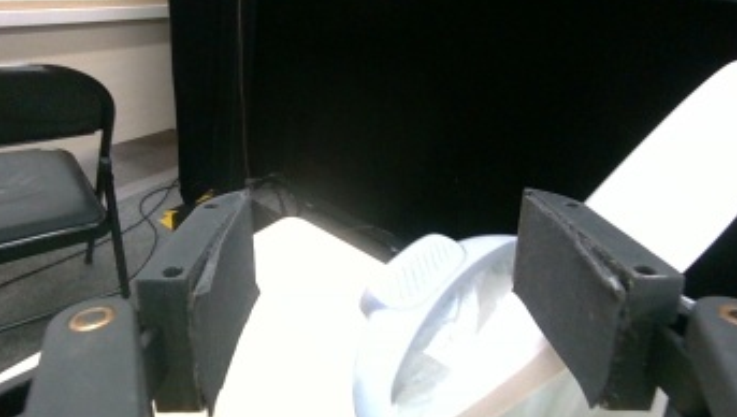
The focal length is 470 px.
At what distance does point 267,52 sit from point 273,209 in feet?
1.95

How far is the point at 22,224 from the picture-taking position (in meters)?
0.90

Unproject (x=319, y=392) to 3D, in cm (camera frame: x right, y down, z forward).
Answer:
(-4.8, 17.5, 44.9)

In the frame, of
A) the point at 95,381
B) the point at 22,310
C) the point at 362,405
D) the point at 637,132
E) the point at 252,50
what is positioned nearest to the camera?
the point at 95,381

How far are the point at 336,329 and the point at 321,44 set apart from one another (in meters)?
1.15

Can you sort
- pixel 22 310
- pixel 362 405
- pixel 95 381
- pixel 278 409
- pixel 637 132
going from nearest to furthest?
pixel 95 381
pixel 362 405
pixel 278 409
pixel 637 132
pixel 22 310

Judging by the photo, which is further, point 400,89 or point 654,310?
point 400,89

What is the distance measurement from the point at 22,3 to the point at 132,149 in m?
0.69

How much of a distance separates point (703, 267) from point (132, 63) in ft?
5.67

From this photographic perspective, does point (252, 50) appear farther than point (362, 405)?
Yes

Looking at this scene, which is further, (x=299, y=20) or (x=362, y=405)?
(x=299, y=20)

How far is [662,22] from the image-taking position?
982 millimetres

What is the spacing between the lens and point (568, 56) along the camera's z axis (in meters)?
1.09

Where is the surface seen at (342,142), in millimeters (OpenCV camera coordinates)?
(-88, -219, 1549)

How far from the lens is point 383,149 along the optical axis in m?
1.47

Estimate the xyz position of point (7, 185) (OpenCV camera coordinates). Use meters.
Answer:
(-0.802, -0.050, 0.983)

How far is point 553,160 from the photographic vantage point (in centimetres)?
119.3

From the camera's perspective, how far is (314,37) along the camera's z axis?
146.3 centimetres

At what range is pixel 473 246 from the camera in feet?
0.80

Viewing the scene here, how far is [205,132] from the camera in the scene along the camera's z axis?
156.3 cm

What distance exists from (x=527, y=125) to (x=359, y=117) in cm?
51.9

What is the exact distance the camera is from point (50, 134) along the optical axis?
841 millimetres

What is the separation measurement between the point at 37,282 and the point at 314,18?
3.839 feet
